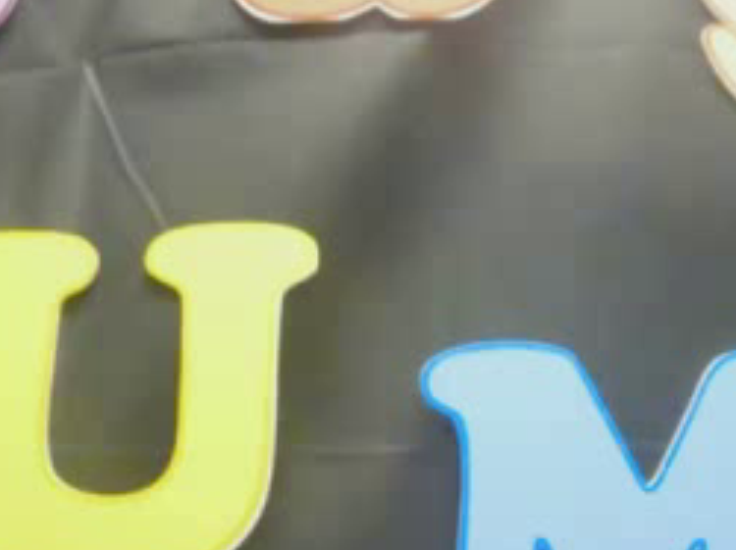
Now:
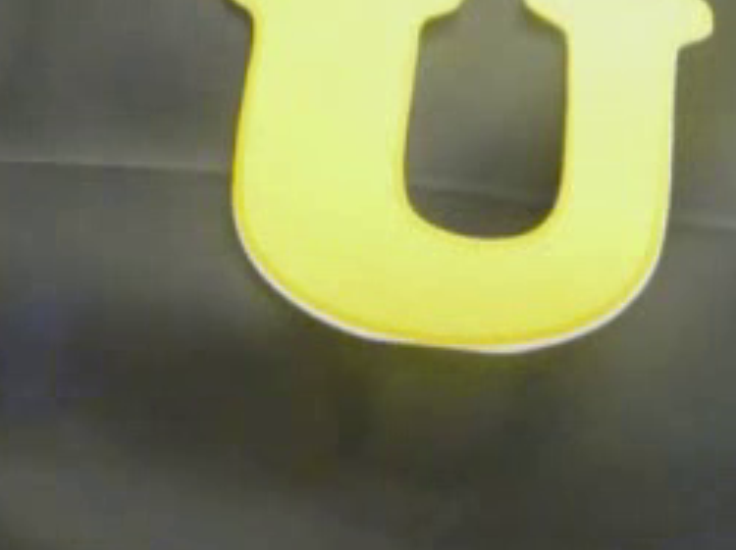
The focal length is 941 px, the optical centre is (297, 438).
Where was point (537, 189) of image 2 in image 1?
[159, 445]
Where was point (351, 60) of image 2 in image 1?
[5, 342]
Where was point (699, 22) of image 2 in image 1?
[305, 260]
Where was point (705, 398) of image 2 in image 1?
out of view
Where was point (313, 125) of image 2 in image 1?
out of view
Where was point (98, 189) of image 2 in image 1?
out of view
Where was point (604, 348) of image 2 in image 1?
out of view
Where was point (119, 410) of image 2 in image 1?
out of view
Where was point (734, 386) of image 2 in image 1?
out of view
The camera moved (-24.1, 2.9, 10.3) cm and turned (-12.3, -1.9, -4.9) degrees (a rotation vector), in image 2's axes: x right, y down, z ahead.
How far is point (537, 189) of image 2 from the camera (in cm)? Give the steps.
Match in image 1: (159, 445)
Lens distortion: too large to triangulate
Depth ≈ 64.2 cm
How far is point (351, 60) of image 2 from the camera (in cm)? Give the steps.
Match in image 1: (5, 342)
Lens distortion: too large to triangulate
Depth ≈ 62.3 cm
